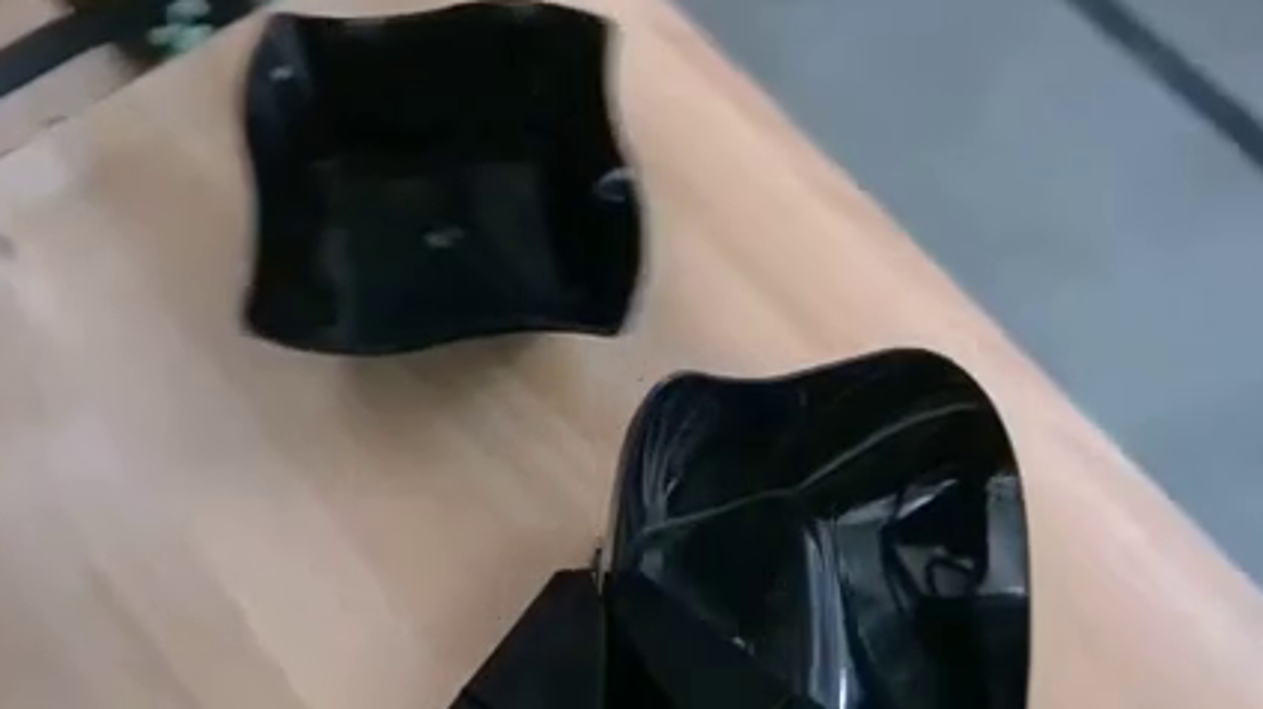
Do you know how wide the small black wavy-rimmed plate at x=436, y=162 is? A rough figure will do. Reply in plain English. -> The span of the small black wavy-rimmed plate at x=436, y=162 from edge to edge is 3 inches.
